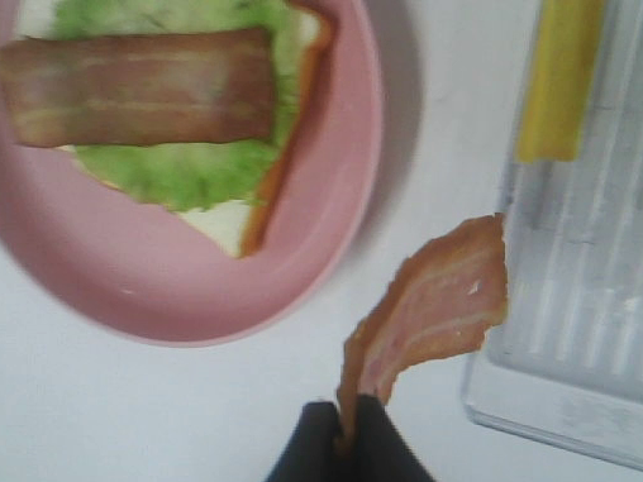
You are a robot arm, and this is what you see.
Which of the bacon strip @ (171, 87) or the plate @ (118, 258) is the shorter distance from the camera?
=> The bacon strip
